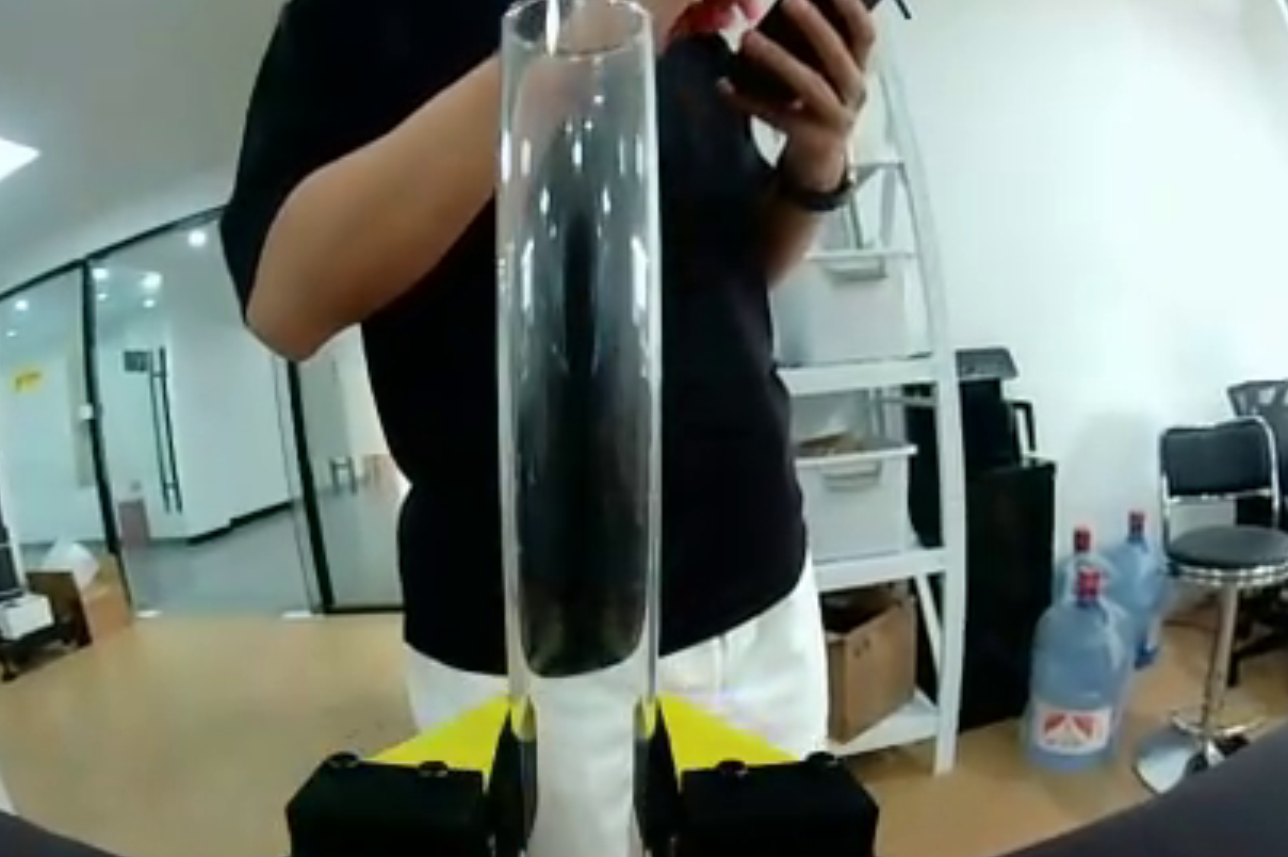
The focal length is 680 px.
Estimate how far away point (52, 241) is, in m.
3.092
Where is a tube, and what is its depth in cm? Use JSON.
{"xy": [576, 167], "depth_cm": 8.7}
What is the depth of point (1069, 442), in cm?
169.1
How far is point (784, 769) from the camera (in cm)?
8.0
